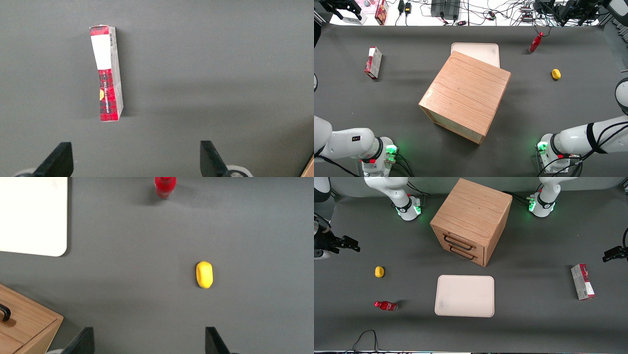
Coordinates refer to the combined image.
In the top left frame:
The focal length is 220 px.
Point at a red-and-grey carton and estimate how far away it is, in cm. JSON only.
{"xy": [106, 73], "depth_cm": 47.7}
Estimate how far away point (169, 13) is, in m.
0.504
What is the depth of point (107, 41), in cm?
43.1
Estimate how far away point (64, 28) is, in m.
0.509
